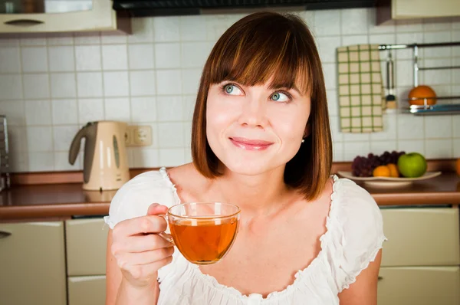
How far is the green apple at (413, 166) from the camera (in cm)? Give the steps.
Edges: (397, 164), (427, 164)
Actual span ≈ 12.7 cm
Apparent span = 427 − 397 = 30 px
Focal length ≈ 510 px
Depth = focal length × actual span / apparent span = 510 × 12.7 / 30 = 215.9 cm
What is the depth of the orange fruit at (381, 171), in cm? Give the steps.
Edges: (372, 171), (390, 171)
Actual span ≈ 7.4 cm
Apparent span = 390 − 372 = 18 px
Depth = focal length × actual span / apparent span = 510 × 7.4 / 18 = 209.7 cm
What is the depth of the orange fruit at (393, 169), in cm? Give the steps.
Edges: (391, 163), (395, 177)
Actual span ≈ 6.4 cm
Apparent span = √((395 − 391)² + (177 − 163)²) = 15 px
Depth = focal length × actual span / apparent span = 510 × 6.4 / 15 = 217.6 cm
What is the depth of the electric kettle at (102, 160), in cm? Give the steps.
Edges: (98, 121), (98, 190)
Actual span ≈ 30.9 cm
Apparent span = 190 − 121 = 69 px
Depth = focal length × actual span / apparent span = 510 × 30.9 / 69 = 228.4 cm
